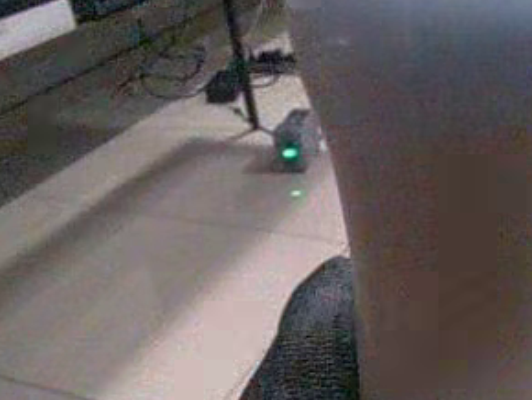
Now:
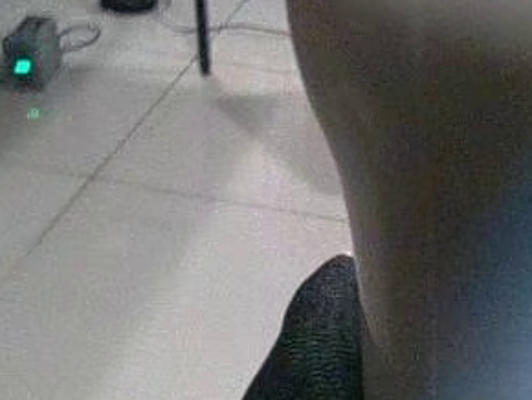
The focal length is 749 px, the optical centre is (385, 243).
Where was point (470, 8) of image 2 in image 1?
moved
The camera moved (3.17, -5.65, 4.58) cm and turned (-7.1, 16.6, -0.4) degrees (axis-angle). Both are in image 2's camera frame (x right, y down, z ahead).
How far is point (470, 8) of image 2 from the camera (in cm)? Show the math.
Same point in image 1: it moved, so can't triangulate
Depth ~ 5.8 cm
